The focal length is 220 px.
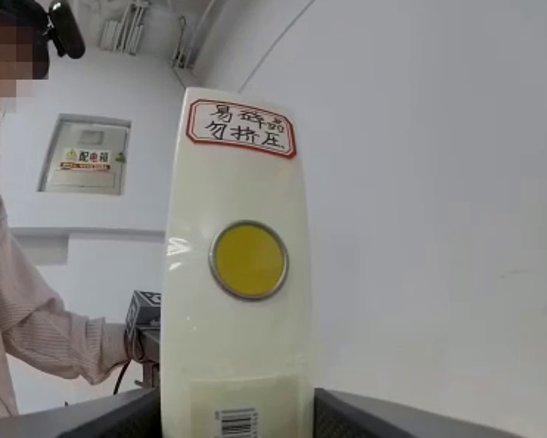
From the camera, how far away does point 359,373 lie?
51.0 cm

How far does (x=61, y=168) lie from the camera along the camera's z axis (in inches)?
35.79

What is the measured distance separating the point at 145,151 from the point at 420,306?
1.466 metres

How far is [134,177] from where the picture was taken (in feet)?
3.711

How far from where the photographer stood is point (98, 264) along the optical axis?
886 millimetres

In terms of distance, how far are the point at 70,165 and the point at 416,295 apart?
1573 millimetres

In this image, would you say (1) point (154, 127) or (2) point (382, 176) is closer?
(2) point (382, 176)

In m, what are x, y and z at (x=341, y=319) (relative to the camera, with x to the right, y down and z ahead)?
(0.202, 0.276, 0.585)

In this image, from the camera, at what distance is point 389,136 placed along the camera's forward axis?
54.5 cm

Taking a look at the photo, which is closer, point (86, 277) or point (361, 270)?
point (361, 270)

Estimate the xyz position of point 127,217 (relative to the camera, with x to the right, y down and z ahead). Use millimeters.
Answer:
(-764, -40, 1039)

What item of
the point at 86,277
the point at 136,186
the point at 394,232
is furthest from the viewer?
the point at 136,186

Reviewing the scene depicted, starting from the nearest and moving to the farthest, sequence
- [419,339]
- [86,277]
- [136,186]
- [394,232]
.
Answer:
[419,339] < [394,232] < [86,277] < [136,186]

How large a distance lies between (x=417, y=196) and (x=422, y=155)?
0.309 feet

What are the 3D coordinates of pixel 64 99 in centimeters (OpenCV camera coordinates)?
(-123.0, -84.1, 100.7)

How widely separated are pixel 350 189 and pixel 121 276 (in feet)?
3.550

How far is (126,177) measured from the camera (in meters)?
1.102

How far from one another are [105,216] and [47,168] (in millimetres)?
446

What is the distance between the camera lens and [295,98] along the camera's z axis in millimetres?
832

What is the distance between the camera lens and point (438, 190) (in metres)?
0.444

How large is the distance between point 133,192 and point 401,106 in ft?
4.020

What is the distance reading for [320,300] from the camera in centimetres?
65.1

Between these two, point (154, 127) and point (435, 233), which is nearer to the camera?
point (435, 233)
